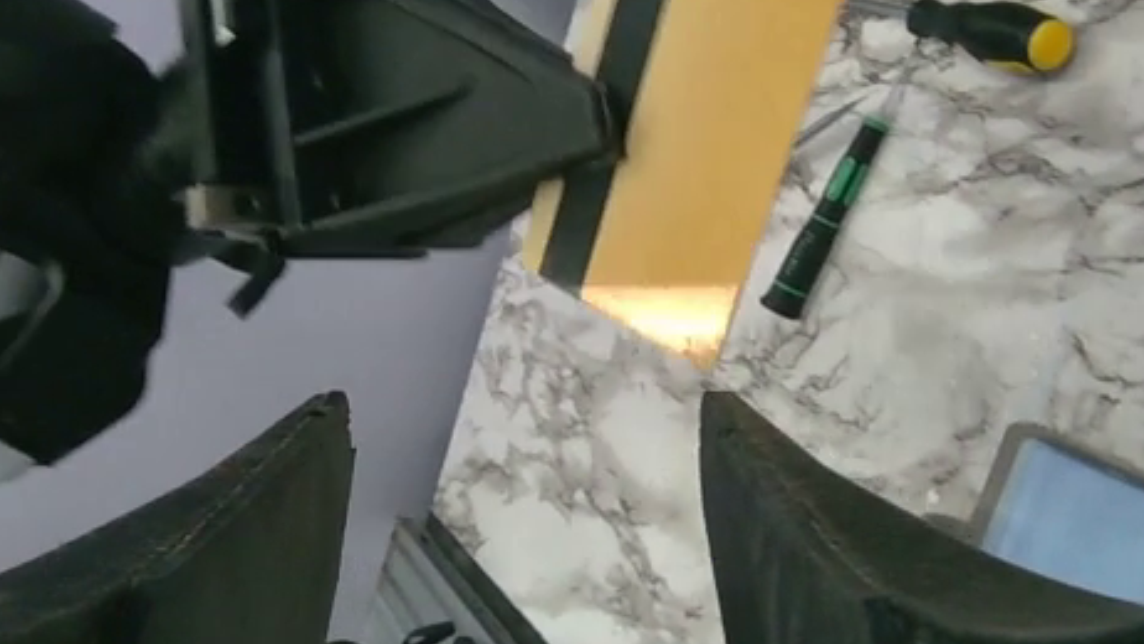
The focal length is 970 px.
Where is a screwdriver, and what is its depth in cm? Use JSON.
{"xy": [803, 266], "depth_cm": 45.0}
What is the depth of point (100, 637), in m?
0.069
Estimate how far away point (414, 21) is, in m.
0.214
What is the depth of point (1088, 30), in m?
0.356
